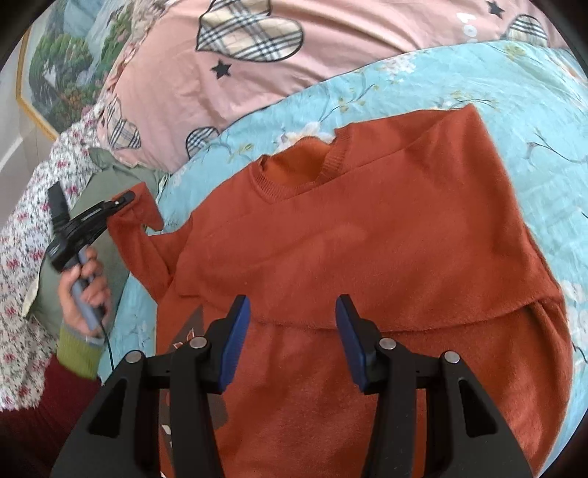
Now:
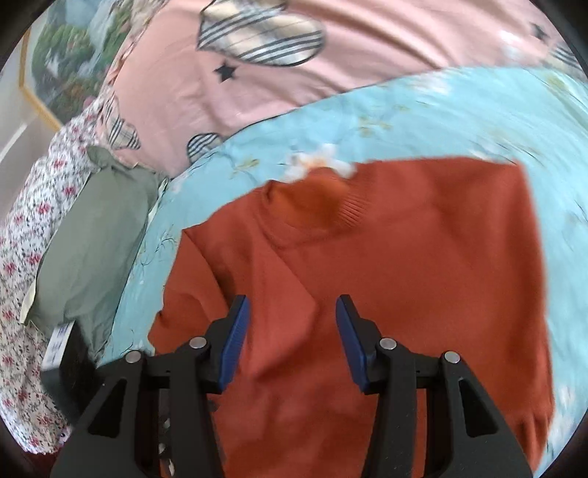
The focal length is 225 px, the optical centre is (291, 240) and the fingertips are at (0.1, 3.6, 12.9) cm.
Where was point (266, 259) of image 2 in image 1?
[261, 215]
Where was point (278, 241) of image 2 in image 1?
[271, 199]
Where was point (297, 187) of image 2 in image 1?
[286, 153]
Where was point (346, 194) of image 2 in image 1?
[328, 152]
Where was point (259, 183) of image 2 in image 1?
[254, 159]
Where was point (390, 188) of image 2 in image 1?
[364, 141]
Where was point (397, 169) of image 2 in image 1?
[369, 126]
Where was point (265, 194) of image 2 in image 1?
[259, 164]
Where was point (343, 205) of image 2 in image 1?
[326, 160]
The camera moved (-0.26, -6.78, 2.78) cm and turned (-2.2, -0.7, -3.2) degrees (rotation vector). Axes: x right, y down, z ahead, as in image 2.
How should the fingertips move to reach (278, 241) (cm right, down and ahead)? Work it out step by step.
Match in image 1: (271, 199)
Lens distortion: small
With the camera's turn undone = (271, 199) rotated by (2.2, 0.7, 3.2) degrees = (276, 189)
Shift in y = 189 − 241 = -52 px
Pixels from centre = 189 − 240 = -51 px
Depth = (focal length × move down − pixels from centre × move ahead) ÷ shift = (225 × (-6.78) − (-51) × 2.78) ÷ (-52) = (-1525.5 − (-141.78)) ÷ (-52) = -1383.72 ÷ (-52) = 26.6 cm
Right of the camera = (x − centre x) × depth ÷ focal length = (278 − 291) × 26.6 ÷ 225 = -1.5 cm
Down from the camera = (y − centre y) × depth ÷ focal length = (241 − 240) × 26.6 ÷ 225 = 0.1 cm
Offset = (right, down, depth) − fingertips = (-1.5, 0.1, 26.6) − (0.1, 3.6, 12.9) = (-1.6, -3.5, 13.7) cm
Between the fingers? no
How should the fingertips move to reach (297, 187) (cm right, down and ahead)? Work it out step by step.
Match in image 1: (286, 153)
Lens distortion: too large to triangulate
Depth ≈ 26.3 cm
Right of the camera = (x − centre x) × depth ÷ focal length = (297 − 291) × 26.3 ÷ 225 = 0.7 cm
Down from the camera = (y − centre y) × depth ÷ focal length = (187 − 240) × 26.3 ÷ 225 = -6.2 cm
Offset = (right, down, depth) − fingertips = (0.7, -6.2, 26.3) − (0.1, 3.6, 12.9) = (0.6, -9.8, 13.4) cm
Between the fingers? no
